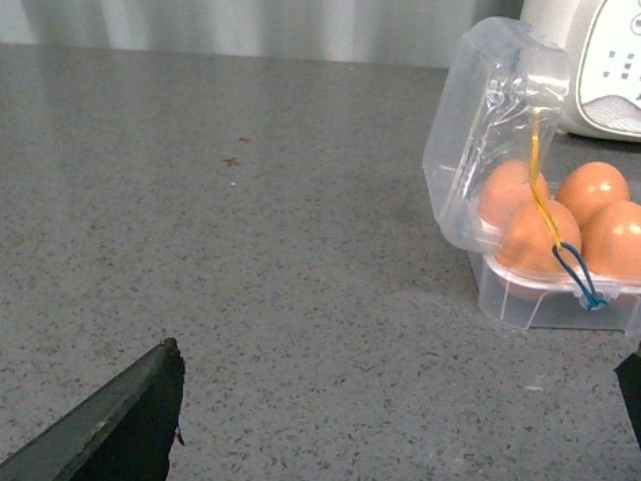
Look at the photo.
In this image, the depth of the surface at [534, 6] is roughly 19.9 inches.
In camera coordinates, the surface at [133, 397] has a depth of 3.2 inches.
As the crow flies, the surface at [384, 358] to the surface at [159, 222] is 7.2 inches.
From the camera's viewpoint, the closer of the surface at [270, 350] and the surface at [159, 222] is the surface at [270, 350].
